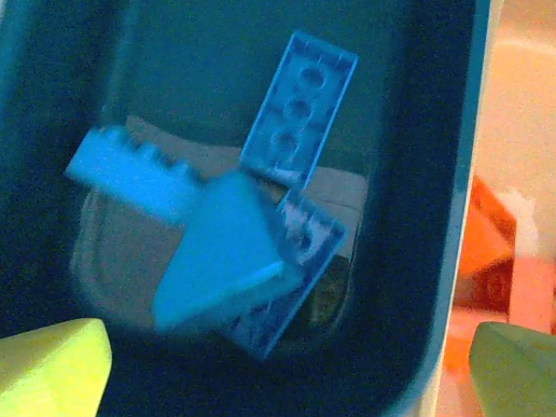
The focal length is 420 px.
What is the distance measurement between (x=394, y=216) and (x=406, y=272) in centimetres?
3.0

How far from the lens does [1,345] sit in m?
0.078

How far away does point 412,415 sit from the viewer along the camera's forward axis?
14.2 centimetres

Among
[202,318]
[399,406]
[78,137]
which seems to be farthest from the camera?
[78,137]

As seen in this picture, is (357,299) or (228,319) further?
(357,299)

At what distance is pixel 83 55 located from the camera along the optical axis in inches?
7.09

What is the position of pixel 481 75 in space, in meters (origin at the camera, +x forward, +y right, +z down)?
(0.145, 0.072, -0.047)

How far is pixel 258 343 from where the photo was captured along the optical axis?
0.576ft

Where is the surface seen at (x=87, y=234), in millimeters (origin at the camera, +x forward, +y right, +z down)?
(194, -88, 12)

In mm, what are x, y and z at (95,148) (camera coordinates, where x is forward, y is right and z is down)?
(166, -73, -24)

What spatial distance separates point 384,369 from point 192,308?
0.074 metres

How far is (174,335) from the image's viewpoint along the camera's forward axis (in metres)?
0.194

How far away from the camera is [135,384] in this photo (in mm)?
160

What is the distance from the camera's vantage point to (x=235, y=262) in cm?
15.1

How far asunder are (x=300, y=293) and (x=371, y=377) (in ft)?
0.140

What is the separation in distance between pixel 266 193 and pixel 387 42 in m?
0.099

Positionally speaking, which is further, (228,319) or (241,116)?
(241,116)

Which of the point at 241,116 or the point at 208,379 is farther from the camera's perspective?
the point at 241,116

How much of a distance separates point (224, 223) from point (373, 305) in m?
0.080

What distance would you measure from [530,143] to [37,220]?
0.779ft

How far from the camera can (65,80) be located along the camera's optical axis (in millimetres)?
171

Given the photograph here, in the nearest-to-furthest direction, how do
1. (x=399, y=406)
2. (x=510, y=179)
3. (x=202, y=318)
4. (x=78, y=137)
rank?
(x=399, y=406) < (x=202, y=318) < (x=78, y=137) < (x=510, y=179)

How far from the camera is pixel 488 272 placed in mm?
192
